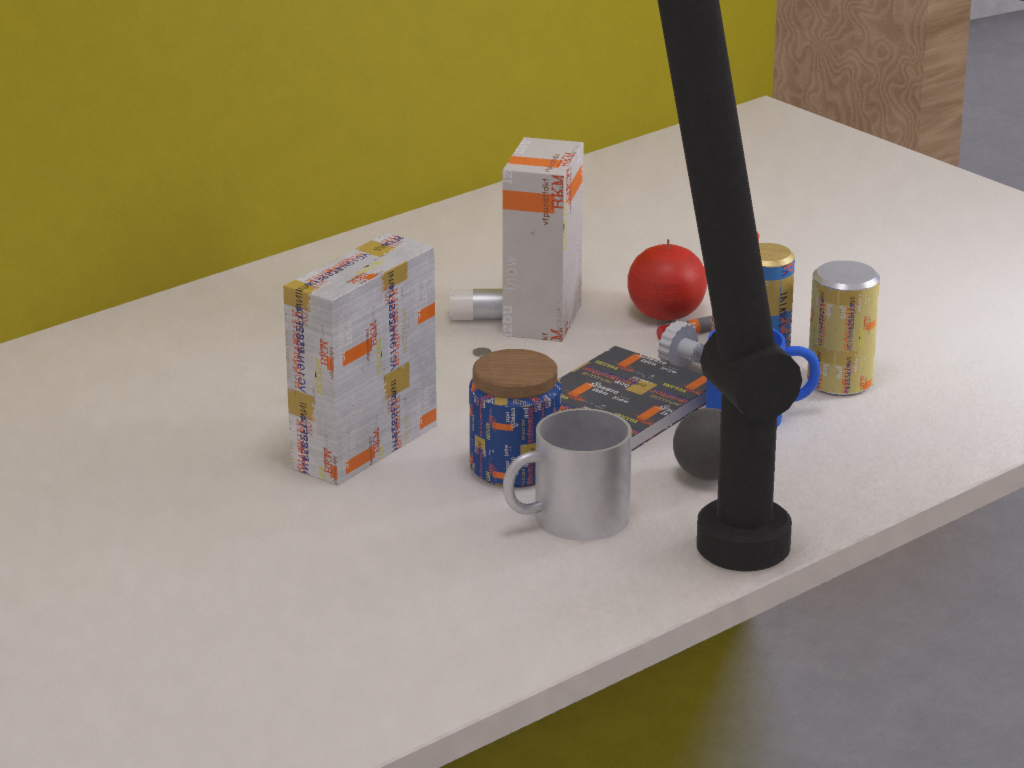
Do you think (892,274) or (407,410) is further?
(892,274)

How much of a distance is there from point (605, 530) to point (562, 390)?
26.6 centimetres

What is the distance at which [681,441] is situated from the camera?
2.517m

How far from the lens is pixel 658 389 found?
8.788 feet

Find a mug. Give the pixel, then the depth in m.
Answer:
(578,475), 2.414 m

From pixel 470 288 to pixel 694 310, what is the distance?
0.252m

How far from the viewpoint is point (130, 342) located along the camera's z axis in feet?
9.230

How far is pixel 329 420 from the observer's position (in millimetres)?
2509

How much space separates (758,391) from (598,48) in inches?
39.74

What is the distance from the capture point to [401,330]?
255.2 centimetres

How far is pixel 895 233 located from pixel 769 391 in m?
0.793

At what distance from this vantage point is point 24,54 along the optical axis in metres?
2.709

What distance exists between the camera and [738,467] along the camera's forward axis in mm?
2366

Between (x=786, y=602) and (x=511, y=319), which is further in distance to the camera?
(x=786, y=602)

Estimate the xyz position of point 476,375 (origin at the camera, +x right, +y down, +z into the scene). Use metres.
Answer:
(-0.033, -0.008, 2.504)

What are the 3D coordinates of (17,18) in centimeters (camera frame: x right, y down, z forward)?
(-48.9, -36.2, 268.9)

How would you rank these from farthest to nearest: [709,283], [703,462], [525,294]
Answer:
[525,294] > [703,462] > [709,283]

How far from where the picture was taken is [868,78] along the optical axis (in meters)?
4.628

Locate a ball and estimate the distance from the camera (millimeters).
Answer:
[699,443], 2506 millimeters
